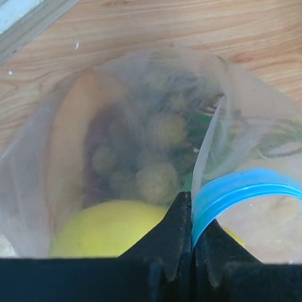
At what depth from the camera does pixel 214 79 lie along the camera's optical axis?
0.355m

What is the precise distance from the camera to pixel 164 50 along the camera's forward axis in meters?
0.348

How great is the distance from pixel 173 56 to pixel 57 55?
110 millimetres

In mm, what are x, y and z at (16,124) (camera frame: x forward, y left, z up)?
(327, 120, 24)

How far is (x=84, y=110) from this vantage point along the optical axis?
1.097 feet

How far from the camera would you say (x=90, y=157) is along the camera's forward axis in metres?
0.324

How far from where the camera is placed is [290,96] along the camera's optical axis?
371mm

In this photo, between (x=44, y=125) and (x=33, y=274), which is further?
(x=44, y=125)

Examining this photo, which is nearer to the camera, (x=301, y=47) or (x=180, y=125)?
(x=180, y=125)

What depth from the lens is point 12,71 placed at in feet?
1.072

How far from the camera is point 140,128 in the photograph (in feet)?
1.102

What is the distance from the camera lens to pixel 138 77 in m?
0.345

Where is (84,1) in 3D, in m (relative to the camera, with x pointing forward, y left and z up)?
(0.337, 0.062, 0.142)

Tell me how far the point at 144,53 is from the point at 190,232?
0.274 m

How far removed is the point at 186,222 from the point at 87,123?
24.1 cm

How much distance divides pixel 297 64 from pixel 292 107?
0.049 m

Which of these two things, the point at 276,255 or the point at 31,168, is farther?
the point at 276,255
